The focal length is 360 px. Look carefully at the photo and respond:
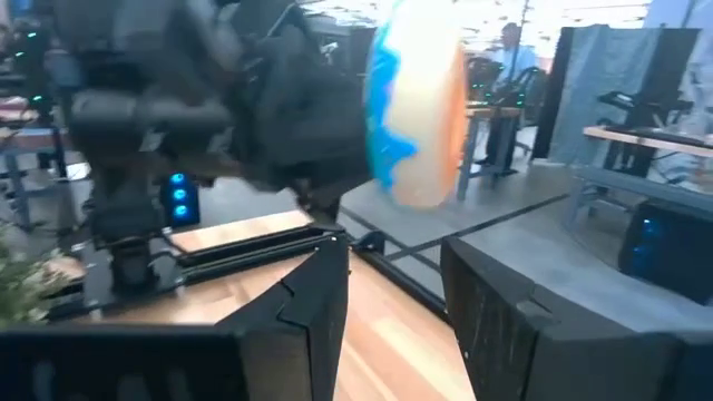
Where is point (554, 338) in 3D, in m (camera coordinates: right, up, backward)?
(0.031, -0.021, -0.056)

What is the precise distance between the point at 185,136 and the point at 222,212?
2506mm

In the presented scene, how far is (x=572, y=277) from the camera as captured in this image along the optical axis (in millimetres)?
2323

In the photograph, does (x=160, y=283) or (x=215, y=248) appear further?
(x=215, y=248)

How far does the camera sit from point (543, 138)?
14.398ft

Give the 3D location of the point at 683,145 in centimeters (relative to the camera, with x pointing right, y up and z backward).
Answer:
(209.4, 36.1, -229.4)

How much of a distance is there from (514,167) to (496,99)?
4.316 ft

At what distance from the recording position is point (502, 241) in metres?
2.75

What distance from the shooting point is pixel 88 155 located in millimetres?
212

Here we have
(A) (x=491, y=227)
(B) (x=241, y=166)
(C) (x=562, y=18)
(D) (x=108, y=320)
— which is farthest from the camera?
(C) (x=562, y=18)

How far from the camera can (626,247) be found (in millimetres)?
2391

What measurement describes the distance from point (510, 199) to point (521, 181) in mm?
757

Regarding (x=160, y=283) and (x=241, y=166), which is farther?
(x=160, y=283)

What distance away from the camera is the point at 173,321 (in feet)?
1.64

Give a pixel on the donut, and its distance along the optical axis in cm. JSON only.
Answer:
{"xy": [418, 100], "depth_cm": 12.1}

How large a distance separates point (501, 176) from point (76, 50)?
180.24 inches

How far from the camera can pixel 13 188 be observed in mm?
2356

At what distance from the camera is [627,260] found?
2.39m
